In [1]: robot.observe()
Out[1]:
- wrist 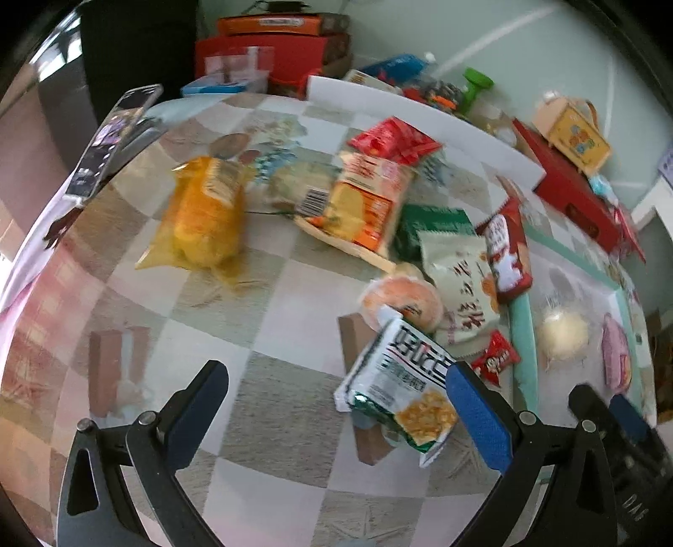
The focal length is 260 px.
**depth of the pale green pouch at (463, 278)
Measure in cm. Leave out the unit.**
16.3

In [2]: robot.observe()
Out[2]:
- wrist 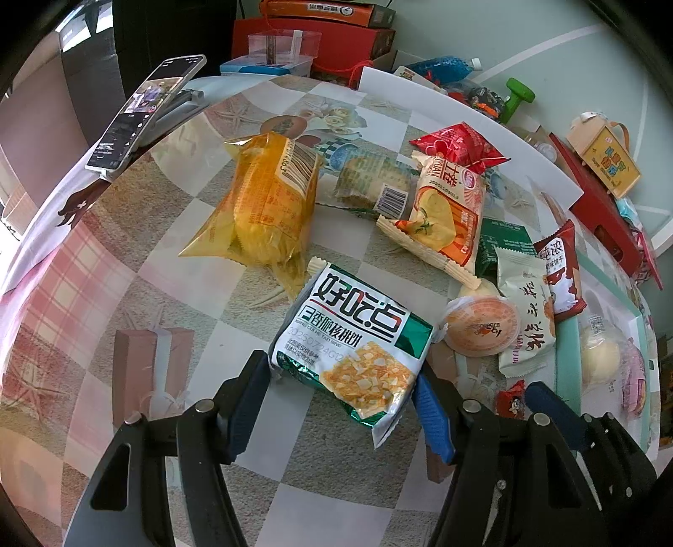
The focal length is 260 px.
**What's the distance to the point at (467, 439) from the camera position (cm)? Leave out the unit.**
6.3

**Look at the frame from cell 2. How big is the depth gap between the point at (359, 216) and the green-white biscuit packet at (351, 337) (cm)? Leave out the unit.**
6.9

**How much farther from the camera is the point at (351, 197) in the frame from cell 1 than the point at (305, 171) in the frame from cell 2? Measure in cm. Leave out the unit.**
2.3

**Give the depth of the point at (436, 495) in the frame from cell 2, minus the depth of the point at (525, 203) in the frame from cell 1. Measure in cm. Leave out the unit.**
-17.1

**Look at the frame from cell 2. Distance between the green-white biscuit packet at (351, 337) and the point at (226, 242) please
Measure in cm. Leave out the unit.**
7.2

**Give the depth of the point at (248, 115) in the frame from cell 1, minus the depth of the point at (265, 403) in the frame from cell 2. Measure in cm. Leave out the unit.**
13.6

